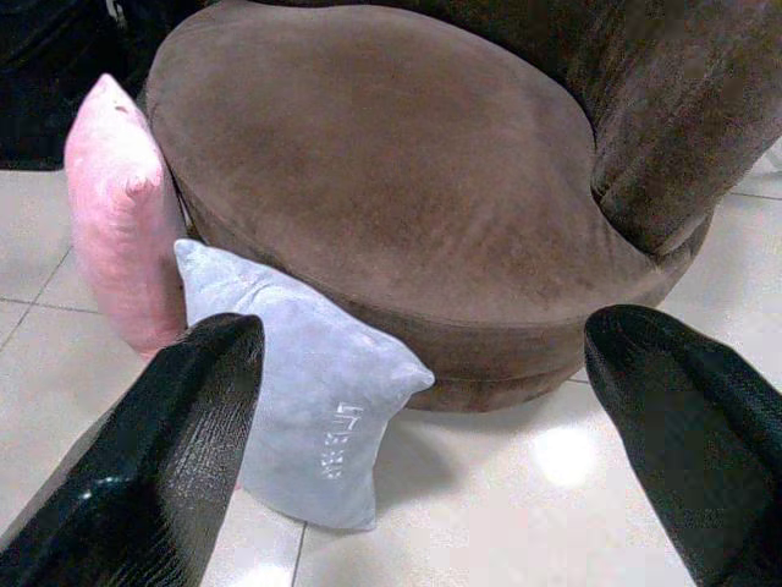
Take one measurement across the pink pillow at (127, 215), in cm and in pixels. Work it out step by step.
Physical size ~ 14.9 cm
Opposite edges: (72, 230), (177, 203)
Size in the image = sqrt((177 - 72)**2 + (230 - 203)**2) = 108 px
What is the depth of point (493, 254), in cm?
51.2
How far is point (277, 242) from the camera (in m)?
0.527
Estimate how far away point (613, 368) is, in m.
0.095
